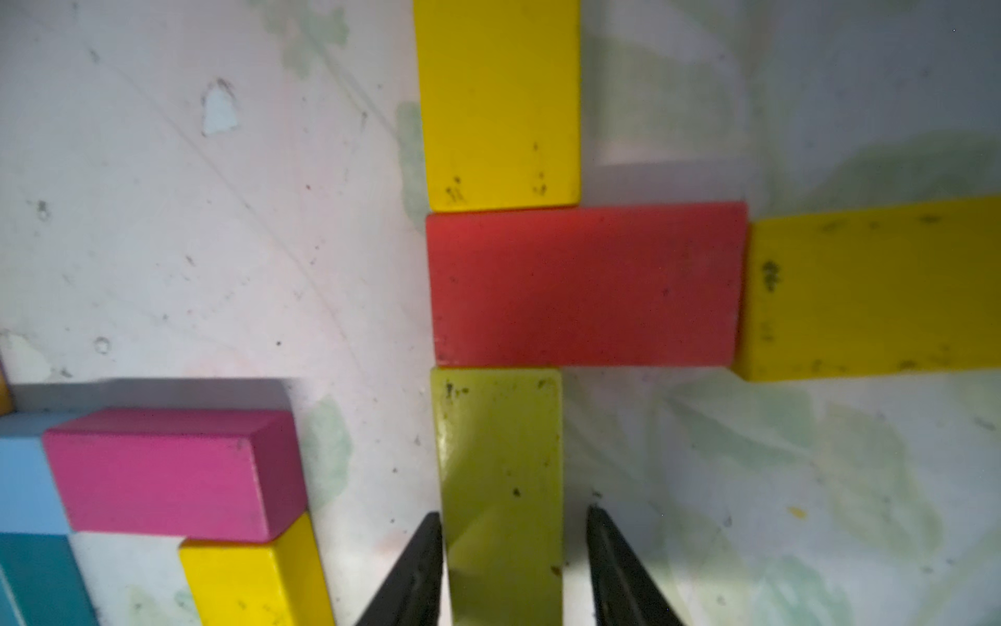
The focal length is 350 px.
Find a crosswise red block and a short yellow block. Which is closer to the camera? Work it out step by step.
Crosswise red block: at (558, 285), depth ≈ 6.8 cm
Short yellow block: at (255, 583), depth ≈ 9.5 cm
Compare the depths: 6.8 < 9.5
Answer: crosswise red block
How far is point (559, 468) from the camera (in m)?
0.077
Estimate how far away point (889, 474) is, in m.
0.084
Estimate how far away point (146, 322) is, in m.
0.098
